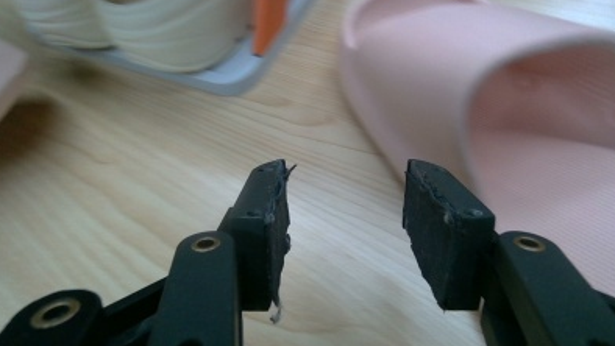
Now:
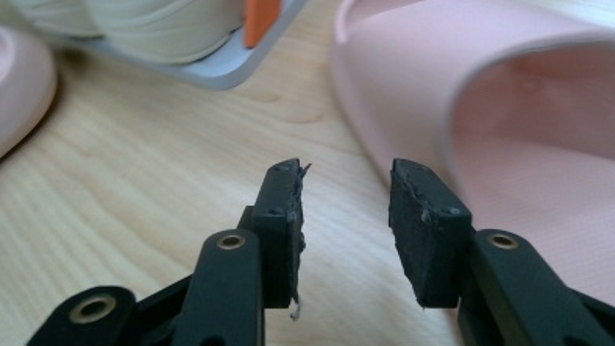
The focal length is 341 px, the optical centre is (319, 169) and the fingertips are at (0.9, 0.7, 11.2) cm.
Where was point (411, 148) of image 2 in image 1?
[427, 146]
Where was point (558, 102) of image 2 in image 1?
[554, 97]
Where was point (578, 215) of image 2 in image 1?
[580, 200]
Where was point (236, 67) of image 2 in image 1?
[244, 74]
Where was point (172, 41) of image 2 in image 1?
[182, 50]
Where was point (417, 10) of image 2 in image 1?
[424, 16]
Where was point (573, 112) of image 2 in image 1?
[569, 106]
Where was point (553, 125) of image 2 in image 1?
[551, 118]
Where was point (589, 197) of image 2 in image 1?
[588, 182]
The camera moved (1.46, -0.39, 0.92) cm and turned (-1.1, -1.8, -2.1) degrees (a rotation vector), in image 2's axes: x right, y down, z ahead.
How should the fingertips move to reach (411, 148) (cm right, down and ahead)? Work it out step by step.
Match in image 1: (427, 146)
Lens distortion: small
With the camera's turn undone = (427, 146) rotated by (1.1, 1.8, 2.1) degrees = (440, 143)
Parallax in x = 440 - 411 = 29 px
Pixels from centre = 440 - 319 = 121 px
Depth = (focal length * move right - pixels from centre * move ahead) / parallax = (341 * 1.46 - 121 * 0.92) / 29 = (497.86 - 111.32) / 29 = 386.54 / 29 = 13.3 cm
Right of the camera = (x - centre x) * depth / focal length = (411 - 319) * 13.3 / 341 = 3.6 cm
Down from the camera = (y - centre y) * depth / focal length = (148 - 169) * 13.3 / 341 = -0.8 cm
From the fingertips = (right, down, depth) - fingertips = (3.6, -0.8, 13.3) - (0.9, 0.7, 11.2) = (2.7, -1.5, 2.1) cm
Between the fingers? no
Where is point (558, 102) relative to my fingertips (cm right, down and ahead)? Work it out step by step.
Match in image 1: (554, 97)
Lens distortion: small
With the camera's turn undone = (554, 97) rotated by (1.1, 1.8, 2.1) degrees = (574, 98)
Parallax in x = 574 - 558 = 16 px
Pixels from centre = 574 - 319 = 255 px
Depth = (focal length * move right - pixels from centre * move ahead) / parallax = (341 * 1.46 - 255 * 0.92) / 16 = (497.86 - 234.6) / 16 = 263.26 / 16 = 16.5 cm
Right of the camera = (x - centre x) * depth / focal length = (558 - 319) * 16.5 / 341 = 11.6 cm
Down from the camera = (y - centre y) * depth / focal length = (102 - 169) * 16.5 / 341 = -3.2 cm
From the fingertips = (right, down, depth) - fingertips = (11.6, -3.2, 16.5) - (0.9, 0.7, 11.2) = (10.7, -3.9, 5.3) cm
Between the fingers? no
